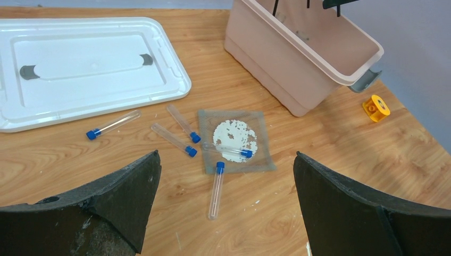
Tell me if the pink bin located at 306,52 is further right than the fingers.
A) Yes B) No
A
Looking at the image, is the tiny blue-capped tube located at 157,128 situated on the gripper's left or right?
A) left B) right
A
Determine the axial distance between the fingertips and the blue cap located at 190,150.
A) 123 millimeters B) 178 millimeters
A
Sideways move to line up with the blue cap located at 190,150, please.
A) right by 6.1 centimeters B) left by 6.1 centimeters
B
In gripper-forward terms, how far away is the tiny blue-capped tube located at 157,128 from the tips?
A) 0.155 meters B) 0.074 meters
A
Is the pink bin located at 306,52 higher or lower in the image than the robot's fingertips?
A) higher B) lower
A
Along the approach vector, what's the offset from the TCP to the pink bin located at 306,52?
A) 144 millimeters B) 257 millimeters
B
